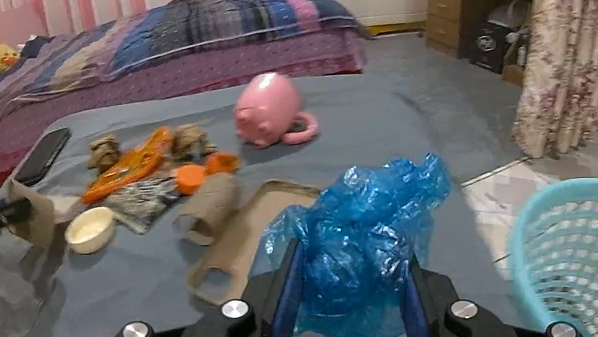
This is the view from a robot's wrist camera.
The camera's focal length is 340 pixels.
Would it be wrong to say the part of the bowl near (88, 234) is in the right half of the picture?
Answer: Yes.
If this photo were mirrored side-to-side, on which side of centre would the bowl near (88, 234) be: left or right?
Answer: Right.
